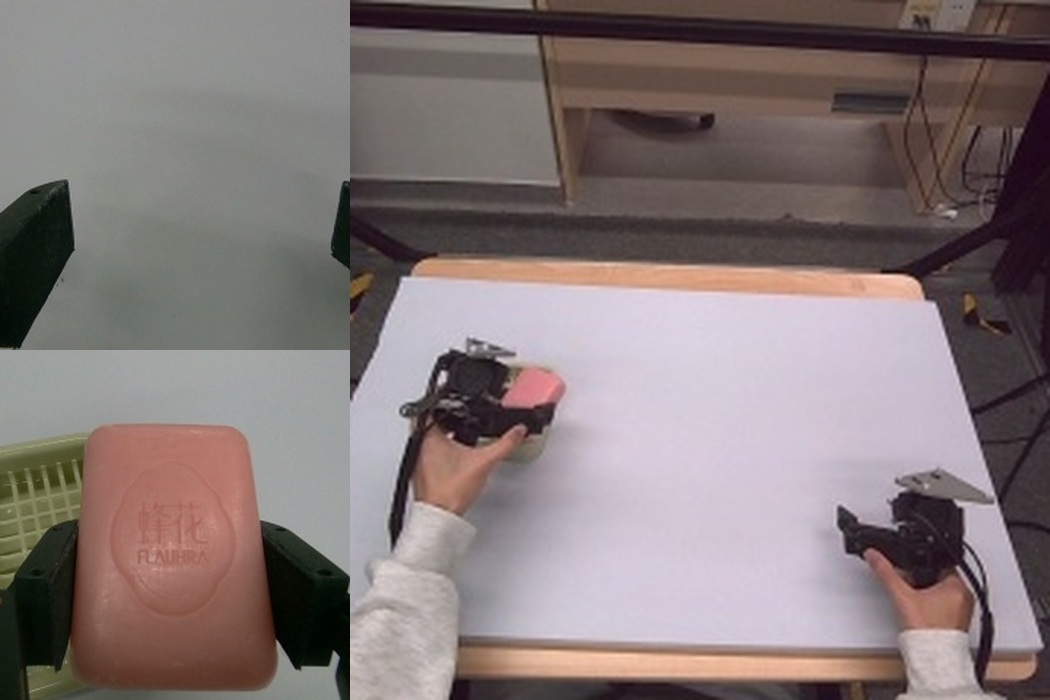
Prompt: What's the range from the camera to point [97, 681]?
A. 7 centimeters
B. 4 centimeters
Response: A

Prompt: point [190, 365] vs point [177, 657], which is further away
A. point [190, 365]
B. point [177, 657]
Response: A

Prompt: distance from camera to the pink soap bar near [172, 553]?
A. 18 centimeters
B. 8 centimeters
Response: B

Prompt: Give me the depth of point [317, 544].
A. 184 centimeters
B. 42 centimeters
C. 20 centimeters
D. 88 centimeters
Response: C

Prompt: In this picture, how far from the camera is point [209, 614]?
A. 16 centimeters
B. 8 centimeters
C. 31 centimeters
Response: B

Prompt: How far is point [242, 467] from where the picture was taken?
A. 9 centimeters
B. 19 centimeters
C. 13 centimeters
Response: A

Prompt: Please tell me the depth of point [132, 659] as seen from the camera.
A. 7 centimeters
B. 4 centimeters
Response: A

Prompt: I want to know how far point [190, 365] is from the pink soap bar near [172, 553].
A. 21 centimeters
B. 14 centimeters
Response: A

